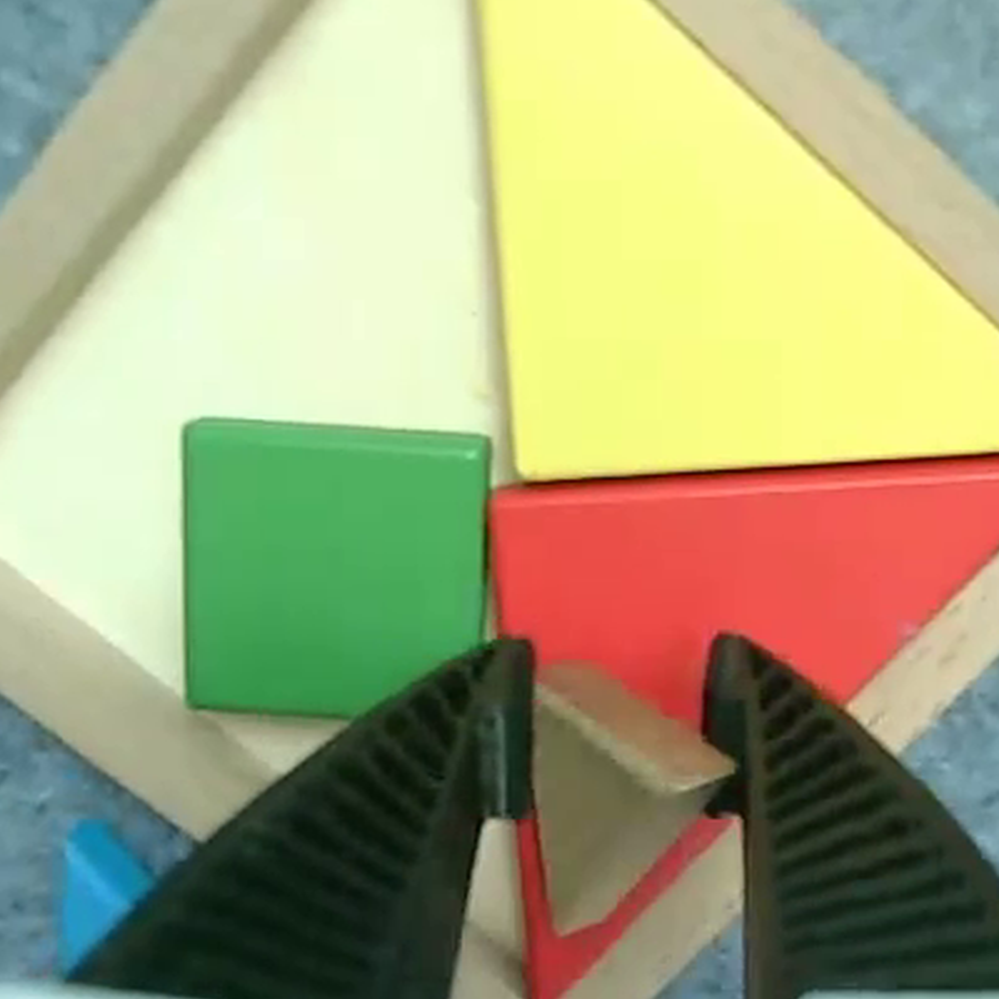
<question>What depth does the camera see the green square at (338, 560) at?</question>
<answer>0.133 m</answer>
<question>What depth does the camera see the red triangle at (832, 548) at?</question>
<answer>0.131 m</answer>
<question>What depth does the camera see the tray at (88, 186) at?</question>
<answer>0.127 m</answer>
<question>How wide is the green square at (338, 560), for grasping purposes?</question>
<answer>0.035 m</answer>
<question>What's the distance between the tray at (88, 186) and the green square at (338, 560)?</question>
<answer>0.051 m</answer>
